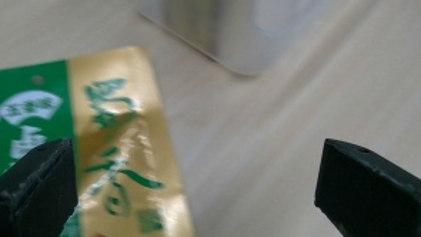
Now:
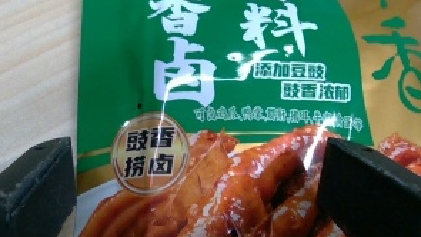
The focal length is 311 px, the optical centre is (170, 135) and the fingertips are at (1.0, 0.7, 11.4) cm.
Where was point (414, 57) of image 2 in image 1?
[118, 174]
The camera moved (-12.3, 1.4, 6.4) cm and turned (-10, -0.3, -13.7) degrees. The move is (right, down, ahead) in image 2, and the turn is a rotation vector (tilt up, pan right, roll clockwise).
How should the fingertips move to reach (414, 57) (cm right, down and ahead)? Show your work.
Match in image 1: (118, 174)
Lens distortion: small
Without the rotation = (118, 174) rotated by (10, 0.3, 13.7) degrees = (119, 107)
Shift in x = 119 - 414 = -295 px
Pixels from centre = 119 - 170 = -51 px
Depth = (focal length · move right - pixels from centre · move ahead) / shift = (311 · (-12.3) - (-51) · 6.4) / (-295) = (-3825.3 - (-326.4)) / (-295) = -3498.9 / (-295) = 11.9 cm
Right of the camera ≈ 9.5 cm
Down from the camera ≈ -3.0 cm
Offset = (right, down, depth) - fingertips = (9.5, -3.0, 11.9) - (1.0, 0.7, 11.4) = (8.5, -3.7, 0.5) cm
Between the fingers? no
